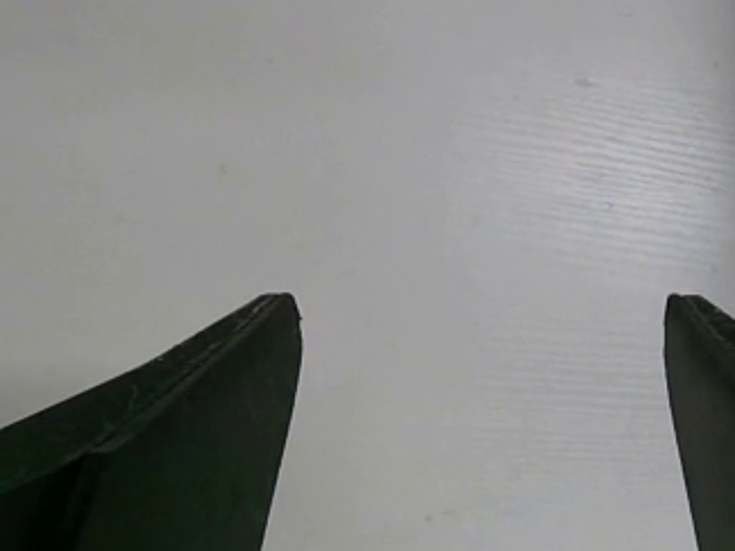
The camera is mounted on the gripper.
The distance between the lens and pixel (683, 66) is 0.370 m.
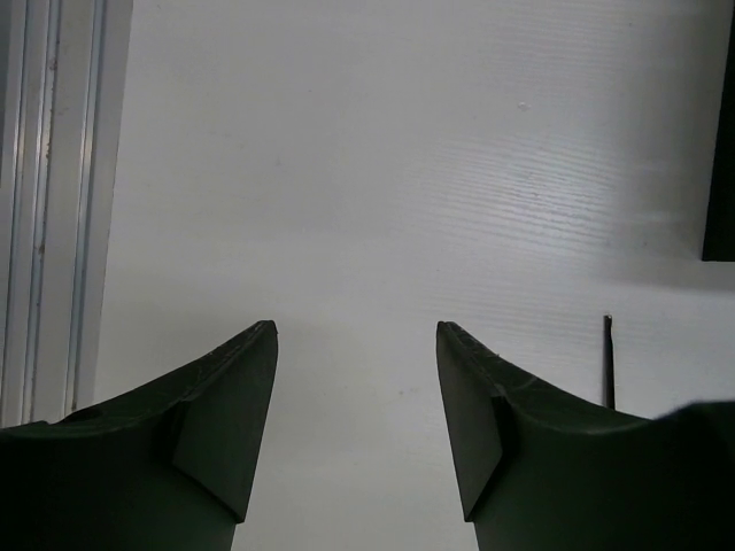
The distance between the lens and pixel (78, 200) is 0.299 m.
